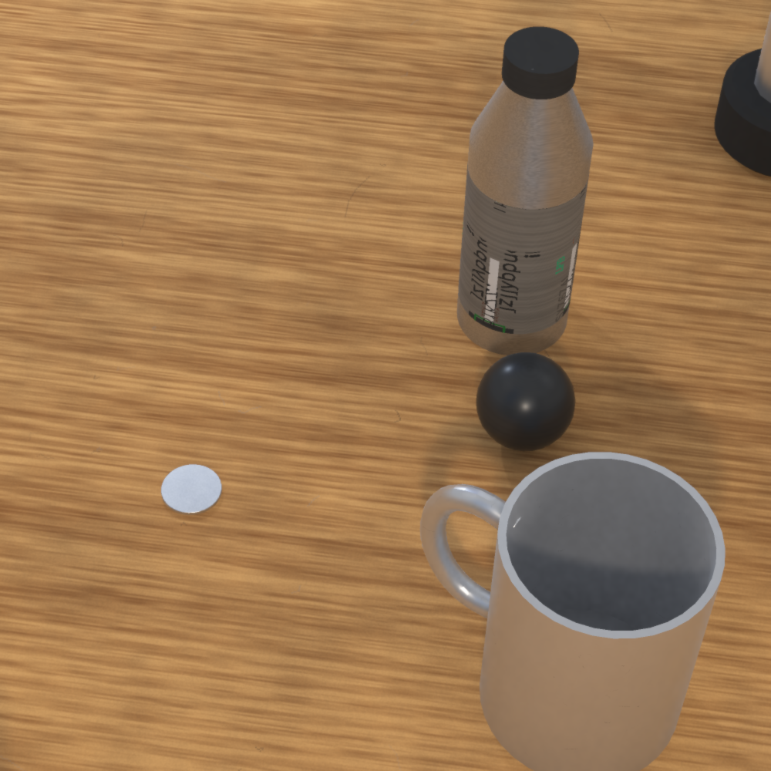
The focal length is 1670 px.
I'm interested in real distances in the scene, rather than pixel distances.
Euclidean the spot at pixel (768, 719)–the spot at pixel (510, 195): 23.4 cm
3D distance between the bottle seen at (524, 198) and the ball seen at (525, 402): 8.5 cm
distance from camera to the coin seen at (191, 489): 71.1 cm
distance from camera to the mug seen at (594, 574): 65.3 cm
